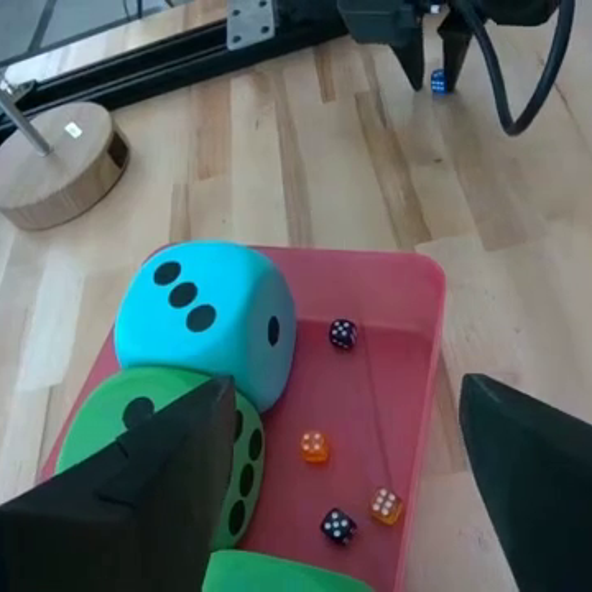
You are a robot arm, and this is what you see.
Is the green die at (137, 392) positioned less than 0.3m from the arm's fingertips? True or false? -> true
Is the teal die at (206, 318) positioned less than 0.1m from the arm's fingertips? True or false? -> false
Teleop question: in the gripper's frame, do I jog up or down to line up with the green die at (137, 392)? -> down
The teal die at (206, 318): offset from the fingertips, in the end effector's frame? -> 0.061m left, 0.047m down, 0.160m forward
